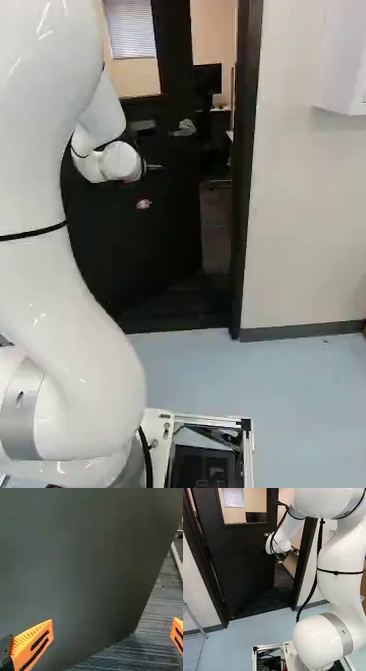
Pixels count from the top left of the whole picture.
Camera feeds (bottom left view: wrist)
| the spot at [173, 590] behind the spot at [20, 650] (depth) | 1259 millimetres |
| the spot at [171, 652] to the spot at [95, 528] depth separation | 597 millimetres |
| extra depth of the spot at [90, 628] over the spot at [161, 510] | 271 millimetres |
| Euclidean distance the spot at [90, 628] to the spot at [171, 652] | 662 millimetres |
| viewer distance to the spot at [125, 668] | 946 millimetres |
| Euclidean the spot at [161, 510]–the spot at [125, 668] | 897 millimetres |
